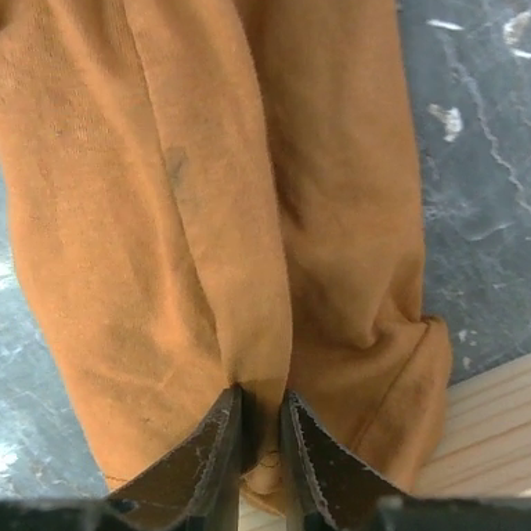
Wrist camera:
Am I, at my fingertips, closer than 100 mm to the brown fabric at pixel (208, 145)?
Yep

